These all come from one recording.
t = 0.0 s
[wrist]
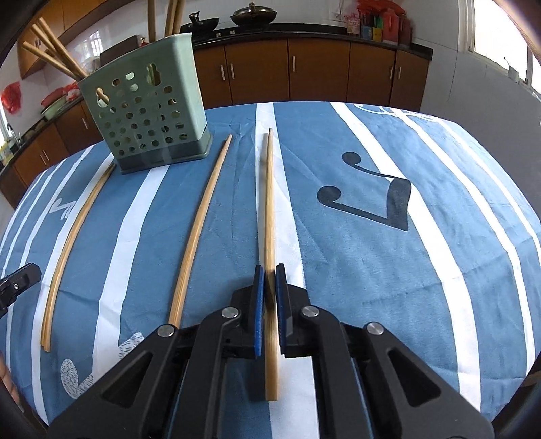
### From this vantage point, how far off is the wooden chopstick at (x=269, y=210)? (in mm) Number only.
165

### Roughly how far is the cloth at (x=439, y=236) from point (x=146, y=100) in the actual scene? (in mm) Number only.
308

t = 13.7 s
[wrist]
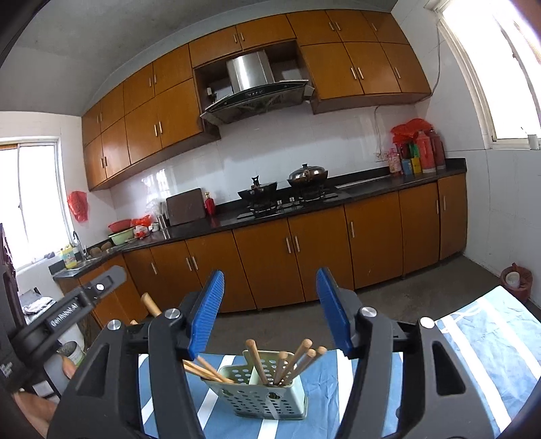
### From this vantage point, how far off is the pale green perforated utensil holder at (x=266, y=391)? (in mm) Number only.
207

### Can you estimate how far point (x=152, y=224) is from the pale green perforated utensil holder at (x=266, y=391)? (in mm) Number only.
2213

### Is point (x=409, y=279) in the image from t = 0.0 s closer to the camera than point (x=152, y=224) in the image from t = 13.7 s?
Yes.

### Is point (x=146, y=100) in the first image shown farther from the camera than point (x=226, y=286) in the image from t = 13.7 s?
No.

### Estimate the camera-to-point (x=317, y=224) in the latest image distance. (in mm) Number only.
1349

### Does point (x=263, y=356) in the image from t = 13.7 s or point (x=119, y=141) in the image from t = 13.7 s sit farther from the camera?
point (x=119, y=141) in the image from t = 13.7 s

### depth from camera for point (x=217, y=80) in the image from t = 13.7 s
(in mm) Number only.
1706

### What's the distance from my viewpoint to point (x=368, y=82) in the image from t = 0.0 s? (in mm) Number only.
1143

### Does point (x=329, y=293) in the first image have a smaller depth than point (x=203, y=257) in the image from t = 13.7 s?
Yes.

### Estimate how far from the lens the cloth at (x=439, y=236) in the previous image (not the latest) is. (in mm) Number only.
139

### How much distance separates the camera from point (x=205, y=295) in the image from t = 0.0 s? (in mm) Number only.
125

